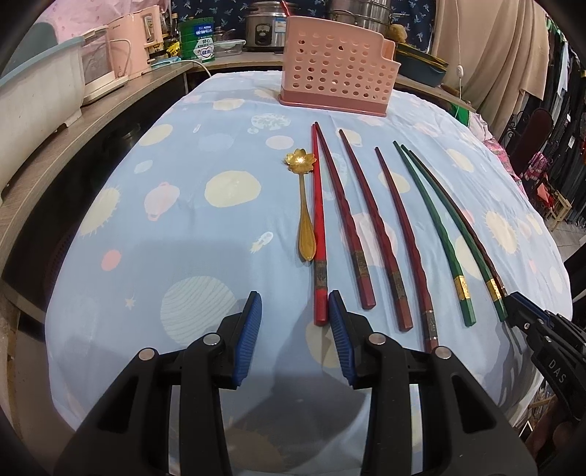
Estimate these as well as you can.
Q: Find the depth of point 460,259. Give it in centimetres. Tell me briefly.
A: 15.4 cm, roughly.
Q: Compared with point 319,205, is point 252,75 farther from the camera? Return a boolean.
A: True
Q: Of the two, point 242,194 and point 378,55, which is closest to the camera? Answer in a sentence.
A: Point 242,194 sits closer.
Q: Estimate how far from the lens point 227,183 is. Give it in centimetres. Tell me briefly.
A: 18.2 cm from the camera.
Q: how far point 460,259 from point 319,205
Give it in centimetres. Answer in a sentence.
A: I get 13.1 cm.
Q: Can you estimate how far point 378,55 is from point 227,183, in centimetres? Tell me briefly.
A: About 29.6 cm.
